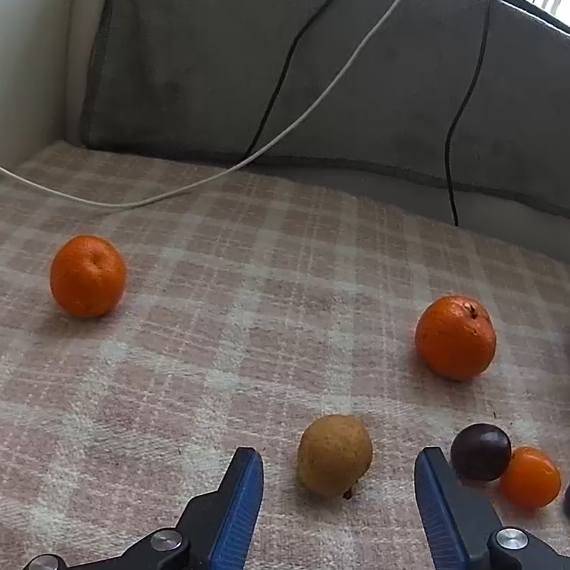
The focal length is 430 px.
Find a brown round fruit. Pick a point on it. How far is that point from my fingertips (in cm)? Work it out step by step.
Where the fingertips would meet: at (339, 460), depth: about 13.1 cm
Brown round fruit: at (335, 454), depth: about 14.1 cm
Ahead = object depth - fingertip depth = 14.1 - 13.1 = 1.0 cm
Right of the fingertips: about -0.2 cm
Down from the fingertips: about 0.1 cm
Distance = sqrt(ahead^2 + right^2 + down^2) = sqrt(1.0^2 + (-0.2)^2 + 0.1^2) = 1.0 cm
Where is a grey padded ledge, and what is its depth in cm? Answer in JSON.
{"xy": [394, 89], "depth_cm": 29.1}
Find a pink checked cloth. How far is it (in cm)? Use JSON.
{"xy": [209, 316], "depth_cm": 19.3}
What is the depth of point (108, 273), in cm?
16.4
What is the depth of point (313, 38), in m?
0.26
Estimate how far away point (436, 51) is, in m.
0.27
